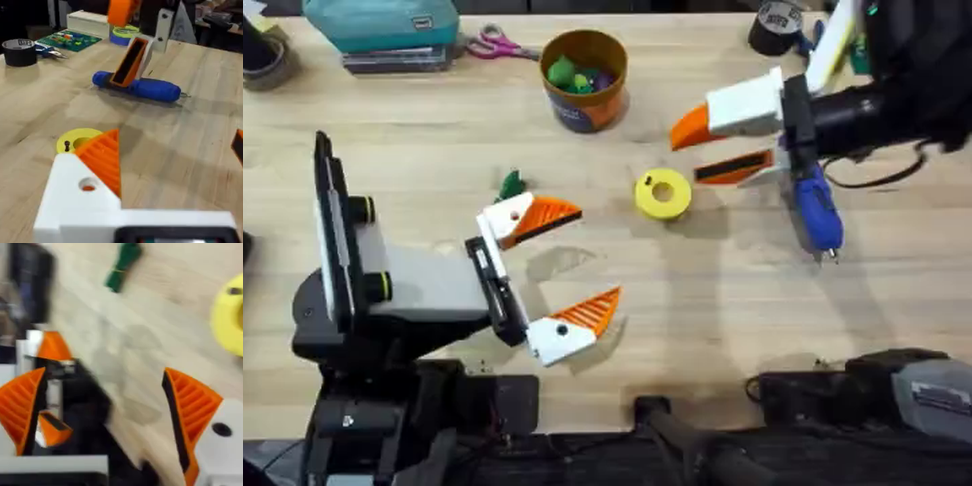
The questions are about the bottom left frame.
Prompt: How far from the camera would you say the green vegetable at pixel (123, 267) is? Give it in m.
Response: 0.436 m.

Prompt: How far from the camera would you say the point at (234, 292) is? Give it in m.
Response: 0.273 m.

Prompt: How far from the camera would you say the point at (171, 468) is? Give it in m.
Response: 0.413 m.

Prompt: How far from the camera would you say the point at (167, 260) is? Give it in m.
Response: 0.371 m.

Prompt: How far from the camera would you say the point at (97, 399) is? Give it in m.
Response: 0.569 m.

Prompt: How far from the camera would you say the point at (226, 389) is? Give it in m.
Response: 0.319 m.

